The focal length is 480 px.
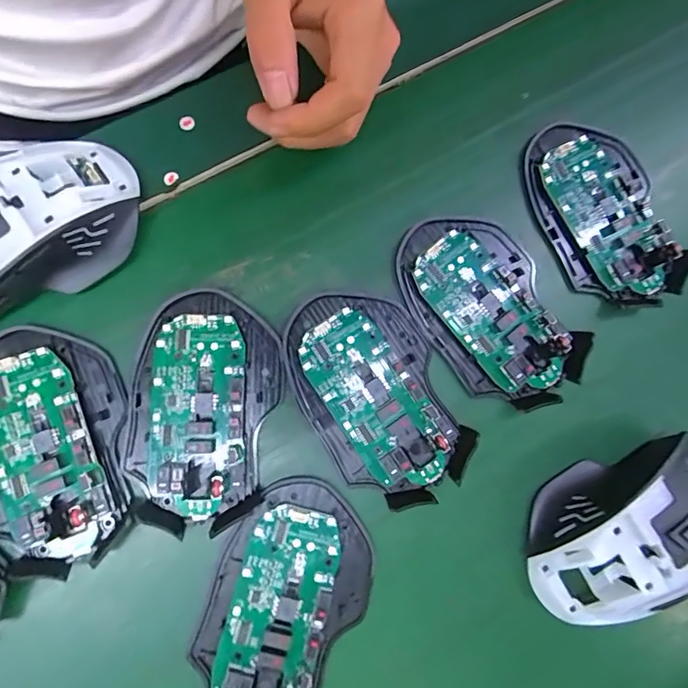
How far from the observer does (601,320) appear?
27.6 cm

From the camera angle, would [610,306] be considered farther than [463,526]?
No

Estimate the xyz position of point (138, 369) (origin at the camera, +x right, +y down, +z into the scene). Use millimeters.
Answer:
(-105, 12, 249)

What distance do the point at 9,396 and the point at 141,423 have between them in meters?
0.063

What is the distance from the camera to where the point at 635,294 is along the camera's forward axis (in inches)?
10.56

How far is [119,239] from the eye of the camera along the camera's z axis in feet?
0.807

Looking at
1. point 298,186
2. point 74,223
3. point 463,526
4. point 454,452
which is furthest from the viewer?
point 463,526

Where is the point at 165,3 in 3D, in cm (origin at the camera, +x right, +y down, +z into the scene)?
(-12.1, -23.3, 31.7)

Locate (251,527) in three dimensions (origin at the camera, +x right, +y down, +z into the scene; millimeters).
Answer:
(-45, 90, 242)

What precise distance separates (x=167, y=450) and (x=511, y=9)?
0.320 m

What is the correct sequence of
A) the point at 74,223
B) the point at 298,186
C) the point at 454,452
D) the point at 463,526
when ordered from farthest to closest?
the point at 463,526
the point at 298,186
the point at 454,452
the point at 74,223

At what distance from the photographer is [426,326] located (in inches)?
10.30

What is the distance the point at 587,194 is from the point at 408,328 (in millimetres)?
131

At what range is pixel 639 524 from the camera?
229mm

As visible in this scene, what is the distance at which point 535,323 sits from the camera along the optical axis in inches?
10.20

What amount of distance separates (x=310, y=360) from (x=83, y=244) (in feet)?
0.413

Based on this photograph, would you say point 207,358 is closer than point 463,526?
Yes

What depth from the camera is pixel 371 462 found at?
0.248 meters

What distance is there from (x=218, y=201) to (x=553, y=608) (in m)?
0.282

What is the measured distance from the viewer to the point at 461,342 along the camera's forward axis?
258 mm

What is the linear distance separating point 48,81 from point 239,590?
338 millimetres

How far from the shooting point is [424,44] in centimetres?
29.6

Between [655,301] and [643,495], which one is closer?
[643,495]
